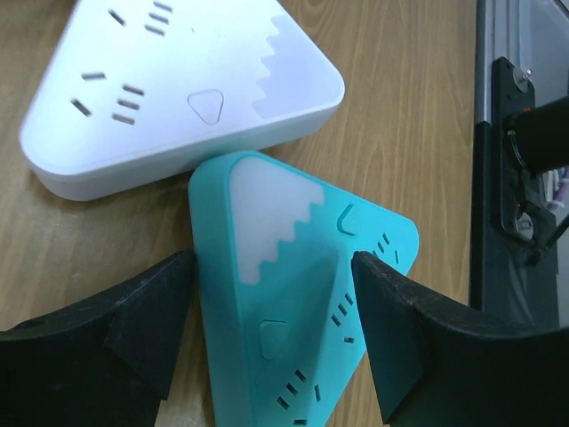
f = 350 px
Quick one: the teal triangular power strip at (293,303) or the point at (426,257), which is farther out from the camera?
the point at (426,257)
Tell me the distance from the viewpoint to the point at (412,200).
roughly 258 millimeters
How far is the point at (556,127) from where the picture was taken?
roughly 298 millimeters
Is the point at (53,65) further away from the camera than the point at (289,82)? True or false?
false
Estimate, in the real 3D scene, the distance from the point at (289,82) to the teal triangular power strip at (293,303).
roughly 97 millimeters
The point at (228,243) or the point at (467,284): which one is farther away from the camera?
the point at (467,284)
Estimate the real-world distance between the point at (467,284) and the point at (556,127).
roughly 160 millimeters
